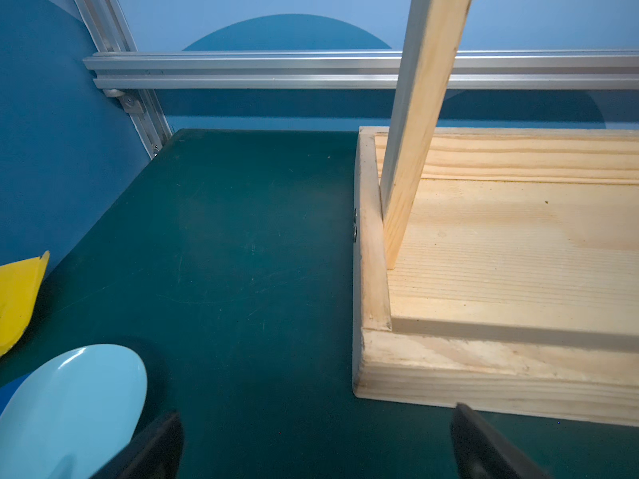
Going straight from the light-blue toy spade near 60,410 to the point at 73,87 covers thirty-three centimetres.
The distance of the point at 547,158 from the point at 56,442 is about forty-two centimetres.
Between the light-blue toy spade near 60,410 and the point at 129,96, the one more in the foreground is the light-blue toy spade near 60,410.
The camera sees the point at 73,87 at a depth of thirty-one centimetres.
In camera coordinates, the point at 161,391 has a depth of sixteen centimetres.
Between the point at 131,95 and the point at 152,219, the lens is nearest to the point at 152,219.
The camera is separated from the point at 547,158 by twenty-seven centimetres.
